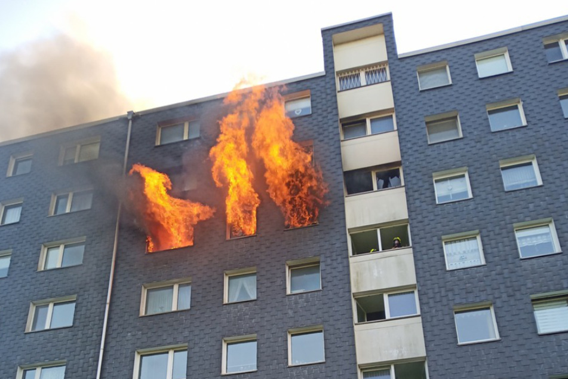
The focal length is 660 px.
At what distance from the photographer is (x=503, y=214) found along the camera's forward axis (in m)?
23.4

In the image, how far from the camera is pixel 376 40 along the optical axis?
1178 inches

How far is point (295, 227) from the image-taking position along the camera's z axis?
25672 millimetres

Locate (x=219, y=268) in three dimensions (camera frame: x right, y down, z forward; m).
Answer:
(-2.51, 3.05, 25.75)

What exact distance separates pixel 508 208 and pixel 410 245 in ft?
12.0

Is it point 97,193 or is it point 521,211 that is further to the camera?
point 97,193

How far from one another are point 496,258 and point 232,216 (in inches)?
405

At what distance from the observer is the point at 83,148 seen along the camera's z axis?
3155cm

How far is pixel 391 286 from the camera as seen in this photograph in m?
23.5

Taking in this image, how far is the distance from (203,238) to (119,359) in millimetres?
5583

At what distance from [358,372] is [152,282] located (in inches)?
358

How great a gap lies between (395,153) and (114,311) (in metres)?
12.7

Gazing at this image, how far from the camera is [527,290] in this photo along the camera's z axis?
21656 mm

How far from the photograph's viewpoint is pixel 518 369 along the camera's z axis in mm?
20266

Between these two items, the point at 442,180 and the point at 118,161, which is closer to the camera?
the point at 442,180

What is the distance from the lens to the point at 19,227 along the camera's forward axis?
2970 cm

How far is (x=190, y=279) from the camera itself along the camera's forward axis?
2589 centimetres

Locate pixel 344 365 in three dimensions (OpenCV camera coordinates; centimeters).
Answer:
(204, 589, 2219)

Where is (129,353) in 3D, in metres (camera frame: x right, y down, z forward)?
(-5.79, 6.13, 24.78)

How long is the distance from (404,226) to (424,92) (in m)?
6.01

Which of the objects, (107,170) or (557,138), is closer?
(557,138)
